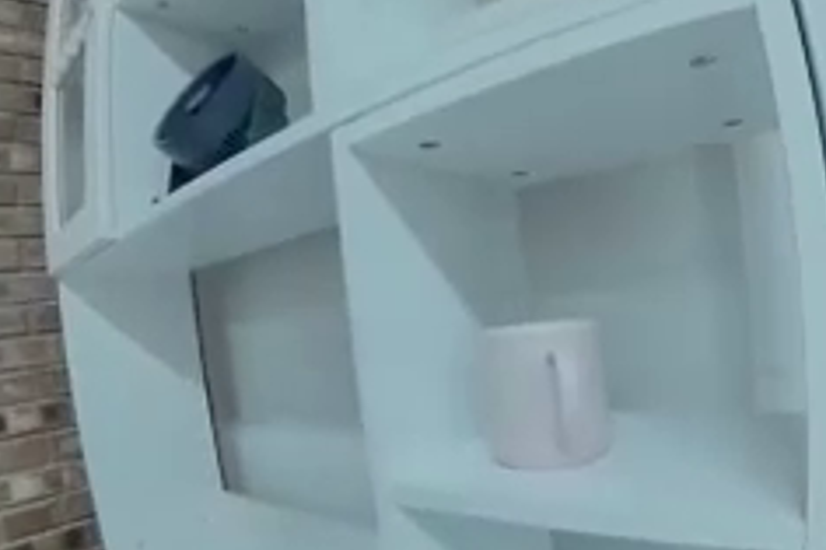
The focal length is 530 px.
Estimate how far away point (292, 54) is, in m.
0.711
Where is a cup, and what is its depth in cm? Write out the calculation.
Position in the image: (540, 397)
Opposite edges: (481, 394), (603, 394)
Size in the image = 603 − 481 = 122 px
Physical size ≈ 8.0 cm
Distance = focal length × physical size / size in the image = 530 × 8.0 / 122 = 34.8 cm
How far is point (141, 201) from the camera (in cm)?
60.3
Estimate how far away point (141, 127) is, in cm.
60.0
